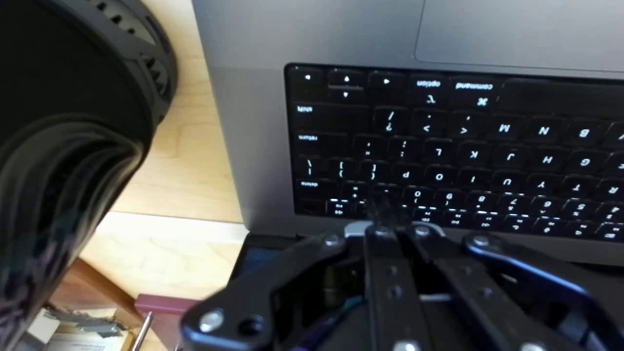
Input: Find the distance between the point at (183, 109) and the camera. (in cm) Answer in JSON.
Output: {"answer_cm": 21.1}
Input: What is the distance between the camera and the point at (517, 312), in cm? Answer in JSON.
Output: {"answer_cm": 7.9}
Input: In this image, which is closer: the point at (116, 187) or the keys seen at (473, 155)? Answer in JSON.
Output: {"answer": "point at (116, 187)"}
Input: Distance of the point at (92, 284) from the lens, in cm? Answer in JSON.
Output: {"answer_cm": 32.0}
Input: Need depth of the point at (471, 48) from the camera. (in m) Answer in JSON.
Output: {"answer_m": 0.156}
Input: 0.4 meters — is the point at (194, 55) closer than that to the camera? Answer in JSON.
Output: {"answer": true}
